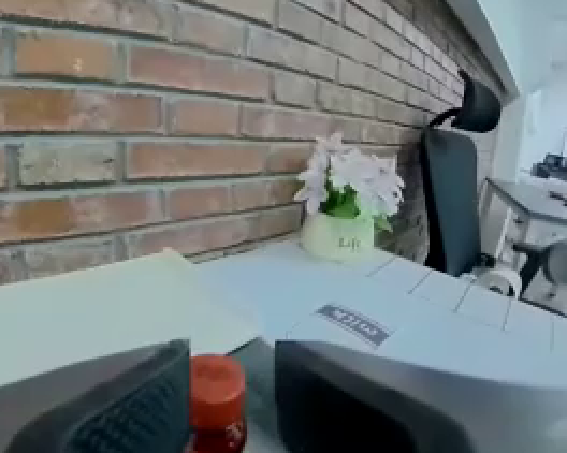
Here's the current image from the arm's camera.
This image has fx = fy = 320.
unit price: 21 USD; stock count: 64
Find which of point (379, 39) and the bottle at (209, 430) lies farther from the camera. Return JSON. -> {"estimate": "point (379, 39)"}
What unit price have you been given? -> The unit price is 21 USD.
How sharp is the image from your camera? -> It is rather soft and blurry, especially around the gripper in the foreground.
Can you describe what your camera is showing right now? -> A gripper holds a small red-capped bottle over a white table, with a pot of pale flowers, a brick wall and a dark office chair behind it.
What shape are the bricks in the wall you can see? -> Rectangular
